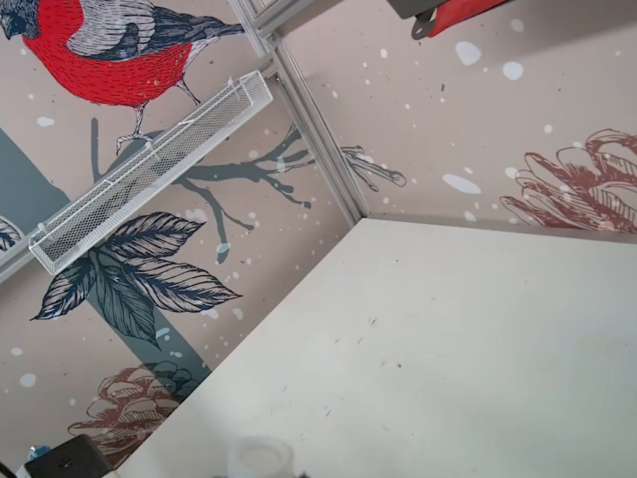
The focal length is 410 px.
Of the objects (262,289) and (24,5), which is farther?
(262,289)

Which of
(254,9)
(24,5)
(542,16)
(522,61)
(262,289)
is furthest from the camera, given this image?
(262,289)

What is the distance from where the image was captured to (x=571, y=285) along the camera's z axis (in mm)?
526

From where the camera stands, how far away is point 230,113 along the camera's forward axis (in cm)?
72.3

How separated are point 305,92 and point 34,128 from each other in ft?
1.622

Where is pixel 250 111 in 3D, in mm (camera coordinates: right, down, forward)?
(-123, -207, 723)

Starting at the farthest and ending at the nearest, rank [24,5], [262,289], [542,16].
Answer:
[262,289] > [24,5] > [542,16]

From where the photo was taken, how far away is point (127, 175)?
25.39 inches

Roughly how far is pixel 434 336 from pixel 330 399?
0.520 feet

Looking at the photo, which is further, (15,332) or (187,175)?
(187,175)

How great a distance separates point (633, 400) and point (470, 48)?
41.5 centimetres

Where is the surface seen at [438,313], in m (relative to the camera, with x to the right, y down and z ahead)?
(0.158, 0.098, 0.589)

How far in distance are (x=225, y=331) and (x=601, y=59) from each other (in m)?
0.688

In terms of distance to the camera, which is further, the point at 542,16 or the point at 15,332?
the point at 15,332

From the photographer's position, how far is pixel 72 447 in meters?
0.160

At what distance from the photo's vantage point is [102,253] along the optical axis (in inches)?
26.73

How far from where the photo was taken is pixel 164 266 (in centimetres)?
74.4

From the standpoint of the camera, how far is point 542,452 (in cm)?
39.7

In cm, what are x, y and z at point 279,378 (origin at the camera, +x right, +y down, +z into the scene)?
(-6.4, 20.8, 64.1)

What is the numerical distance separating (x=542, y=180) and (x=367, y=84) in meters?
0.305

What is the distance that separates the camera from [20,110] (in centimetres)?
59.7

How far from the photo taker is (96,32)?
0.651 m

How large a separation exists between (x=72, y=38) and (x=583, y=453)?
32.34 inches
